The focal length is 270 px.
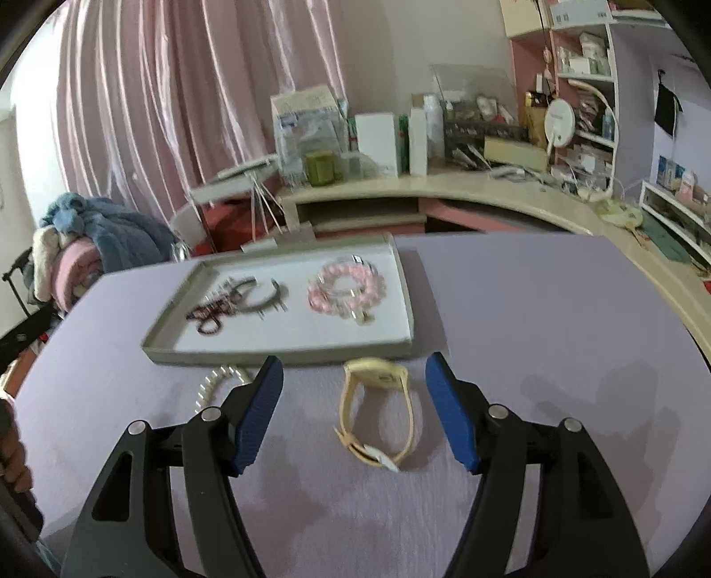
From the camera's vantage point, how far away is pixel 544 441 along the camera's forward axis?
61mm

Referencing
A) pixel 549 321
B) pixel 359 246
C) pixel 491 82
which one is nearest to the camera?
pixel 549 321

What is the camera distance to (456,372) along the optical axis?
0.694ft

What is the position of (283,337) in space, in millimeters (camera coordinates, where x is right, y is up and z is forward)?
(-72, -49, 268)

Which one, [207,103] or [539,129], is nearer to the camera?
[539,129]

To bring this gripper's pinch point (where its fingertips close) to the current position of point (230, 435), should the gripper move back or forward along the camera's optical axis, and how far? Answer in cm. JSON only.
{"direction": "back", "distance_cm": 6.2}

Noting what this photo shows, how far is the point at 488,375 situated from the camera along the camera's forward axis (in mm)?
203

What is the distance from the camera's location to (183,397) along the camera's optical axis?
8.51 inches

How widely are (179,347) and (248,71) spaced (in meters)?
1.004

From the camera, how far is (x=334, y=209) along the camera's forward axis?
2.506 feet

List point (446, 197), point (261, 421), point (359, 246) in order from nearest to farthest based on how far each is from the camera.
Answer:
point (261, 421) < point (359, 246) < point (446, 197)

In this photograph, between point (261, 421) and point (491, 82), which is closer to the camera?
point (261, 421)

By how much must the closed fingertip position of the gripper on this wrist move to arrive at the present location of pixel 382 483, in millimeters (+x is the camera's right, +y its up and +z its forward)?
(17, -92, 19)

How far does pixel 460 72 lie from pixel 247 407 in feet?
3.792

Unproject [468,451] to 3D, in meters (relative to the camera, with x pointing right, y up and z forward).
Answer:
(0.033, -0.047, 0.065)

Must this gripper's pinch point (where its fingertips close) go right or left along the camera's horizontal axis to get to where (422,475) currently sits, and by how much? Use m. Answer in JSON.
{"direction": "right", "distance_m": 0.044}

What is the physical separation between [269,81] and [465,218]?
87.4 cm

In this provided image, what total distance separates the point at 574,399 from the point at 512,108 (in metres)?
1.081

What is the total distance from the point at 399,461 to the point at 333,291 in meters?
0.205

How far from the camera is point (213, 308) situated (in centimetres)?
31.6

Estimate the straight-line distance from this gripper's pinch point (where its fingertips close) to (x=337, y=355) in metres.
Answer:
0.096

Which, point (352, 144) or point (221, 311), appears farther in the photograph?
point (352, 144)

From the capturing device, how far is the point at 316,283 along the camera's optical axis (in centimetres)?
32.7

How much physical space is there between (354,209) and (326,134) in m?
0.235

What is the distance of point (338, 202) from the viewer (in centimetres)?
77.6

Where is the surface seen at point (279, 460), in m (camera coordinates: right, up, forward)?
(-0.056, -0.126, 0.167)

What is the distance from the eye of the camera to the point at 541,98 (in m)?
0.636
